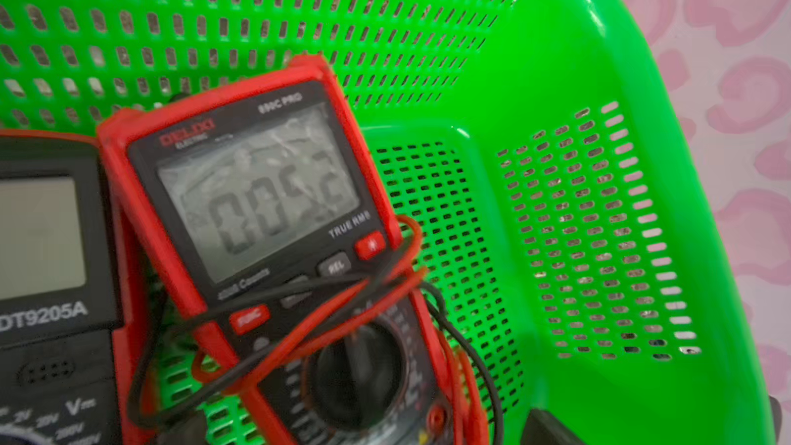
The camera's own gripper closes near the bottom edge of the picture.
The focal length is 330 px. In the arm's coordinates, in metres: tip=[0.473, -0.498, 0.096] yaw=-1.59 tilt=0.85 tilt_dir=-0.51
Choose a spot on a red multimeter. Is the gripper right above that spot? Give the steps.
Red multimeter: at (260, 189)
Going straight down, the gripper lands at: (345, 418)
Offset right in the image ≈ -0.032 m
Offset up in the image ≈ 0.067 m
Image right, in the arm's axes = (cos(yaw), sin(yaw)) = (cos(-1.59), sin(-1.59)) = (-0.019, -1.000)
Image up, in the arm's axes = (-sin(yaw), cos(yaw)) = (1.000, -0.019)
Move = offset right × image right + offset up × image up = -0.032 × (-0.019, -1.000) + 0.067 × (1.000, -0.019) = (0.068, 0.031) m
New position = tip + move = (0.473, -0.498) + (0.068, 0.031) = (0.541, -0.467) m
Length of the move = √(0.068² + 0.031²) = 0.075 m
Lined up (within 0.02 m)? 0.075 ≥ 0.02, so no
